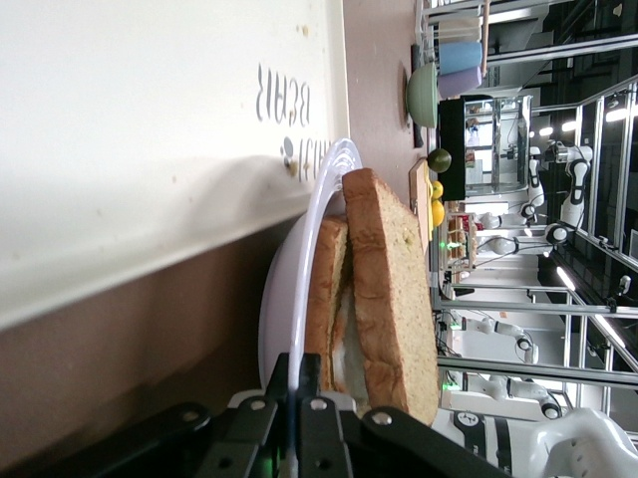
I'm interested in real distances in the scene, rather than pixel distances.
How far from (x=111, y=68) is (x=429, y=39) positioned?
3.366 feet

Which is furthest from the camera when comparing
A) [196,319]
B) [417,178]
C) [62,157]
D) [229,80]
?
[417,178]

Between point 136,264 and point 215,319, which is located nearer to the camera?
point 136,264

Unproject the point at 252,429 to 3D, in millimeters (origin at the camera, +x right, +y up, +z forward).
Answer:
(-19, -50, 102)

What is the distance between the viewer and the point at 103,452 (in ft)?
0.307

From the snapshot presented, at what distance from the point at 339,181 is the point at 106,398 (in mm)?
149

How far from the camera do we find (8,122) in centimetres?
9.4

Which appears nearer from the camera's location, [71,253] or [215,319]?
[71,253]

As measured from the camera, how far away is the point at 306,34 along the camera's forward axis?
0.277 metres

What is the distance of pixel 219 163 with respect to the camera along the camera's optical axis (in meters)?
0.177

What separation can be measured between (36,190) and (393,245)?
15.9 centimetres

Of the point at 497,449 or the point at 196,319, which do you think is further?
the point at 497,449

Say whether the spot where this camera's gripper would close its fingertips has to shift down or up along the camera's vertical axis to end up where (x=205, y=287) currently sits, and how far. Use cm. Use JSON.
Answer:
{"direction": "up", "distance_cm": 4.3}

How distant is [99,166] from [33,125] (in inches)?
0.81

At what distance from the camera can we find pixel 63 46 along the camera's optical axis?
0.351 feet

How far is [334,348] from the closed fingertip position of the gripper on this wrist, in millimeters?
43

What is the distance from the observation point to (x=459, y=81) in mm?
1036

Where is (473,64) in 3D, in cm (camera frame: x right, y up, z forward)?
(39.3, 46.7, 100.0)

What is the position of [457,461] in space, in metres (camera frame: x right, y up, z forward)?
(0.032, -0.053, 0.092)

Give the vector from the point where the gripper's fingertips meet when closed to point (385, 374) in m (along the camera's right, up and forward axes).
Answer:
(0.040, -0.001, 0.020)

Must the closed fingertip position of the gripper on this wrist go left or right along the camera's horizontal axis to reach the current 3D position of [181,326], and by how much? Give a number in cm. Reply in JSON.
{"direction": "left", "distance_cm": 4.5}

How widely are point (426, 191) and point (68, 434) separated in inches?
39.92

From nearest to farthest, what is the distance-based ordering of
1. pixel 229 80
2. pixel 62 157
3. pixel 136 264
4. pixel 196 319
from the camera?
pixel 62 157 < pixel 136 264 < pixel 196 319 < pixel 229 80

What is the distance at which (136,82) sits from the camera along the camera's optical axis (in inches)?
5.15

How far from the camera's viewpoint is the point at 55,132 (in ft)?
0.343

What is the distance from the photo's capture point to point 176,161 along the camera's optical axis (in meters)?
0.151
